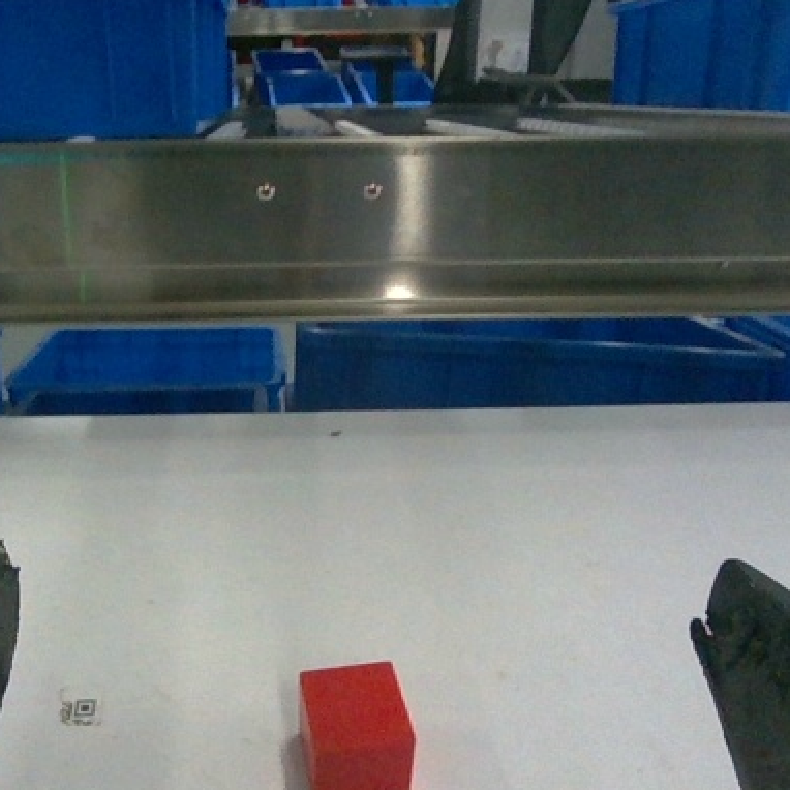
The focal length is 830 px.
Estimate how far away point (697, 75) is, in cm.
106.7
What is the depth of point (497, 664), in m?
0.357
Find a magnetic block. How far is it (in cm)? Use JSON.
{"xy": [352, 735], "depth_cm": 28.3}
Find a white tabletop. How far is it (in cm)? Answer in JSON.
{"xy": [536, 499], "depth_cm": 46.3}
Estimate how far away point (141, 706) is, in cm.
34.0
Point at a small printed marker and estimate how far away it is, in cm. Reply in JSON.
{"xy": [81, 710], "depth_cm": 33.8}
